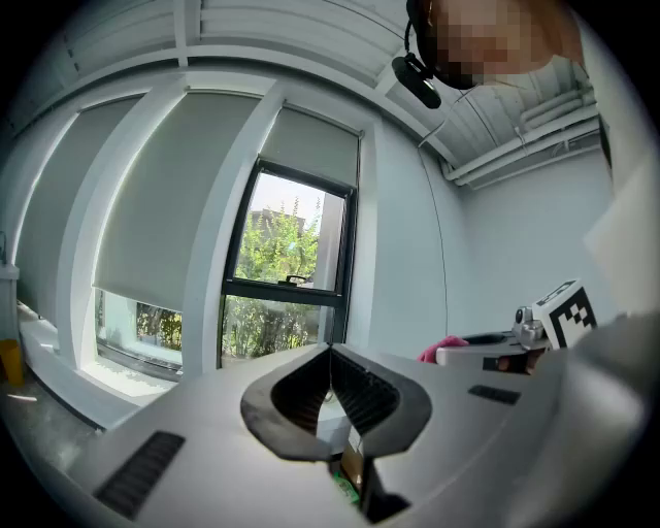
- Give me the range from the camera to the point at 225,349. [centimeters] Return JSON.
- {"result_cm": 78.5}
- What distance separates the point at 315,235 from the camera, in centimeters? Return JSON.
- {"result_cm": 109.8}
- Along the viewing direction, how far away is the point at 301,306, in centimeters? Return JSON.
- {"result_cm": 102.0}
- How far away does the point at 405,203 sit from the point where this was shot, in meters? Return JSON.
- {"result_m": 1.000}
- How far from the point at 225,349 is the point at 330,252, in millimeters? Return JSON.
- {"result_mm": 952}
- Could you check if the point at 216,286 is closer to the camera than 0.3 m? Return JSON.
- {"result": false}
